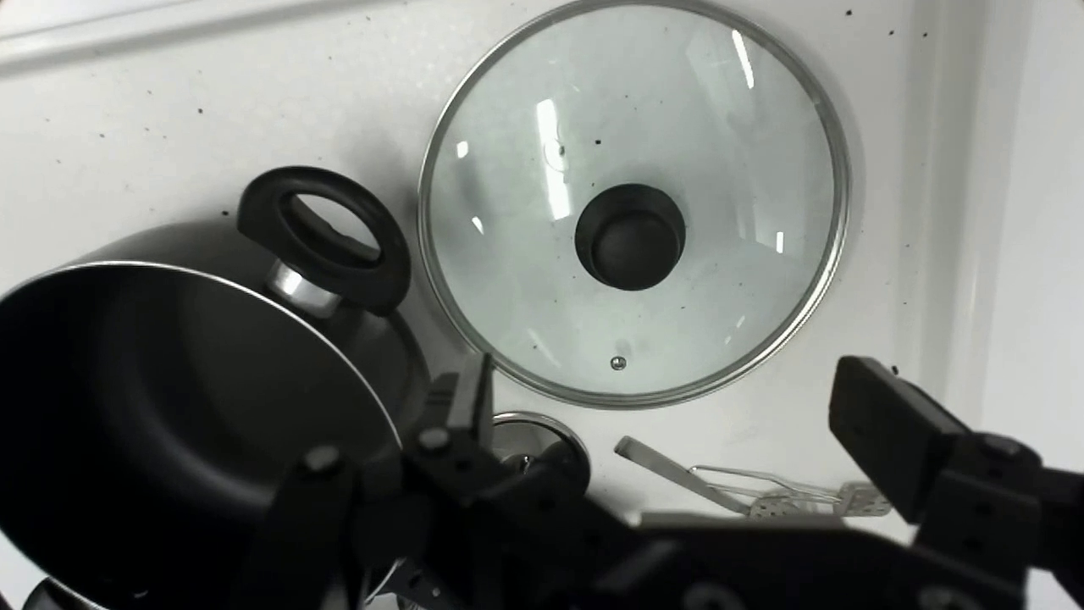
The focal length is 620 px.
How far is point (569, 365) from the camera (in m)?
0.42
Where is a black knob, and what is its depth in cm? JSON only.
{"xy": [630, 227], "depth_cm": 33.6}
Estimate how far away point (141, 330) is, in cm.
43.1
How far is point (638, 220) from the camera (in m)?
0.34
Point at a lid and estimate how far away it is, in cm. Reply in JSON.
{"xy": [638, 172], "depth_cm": 36.2}
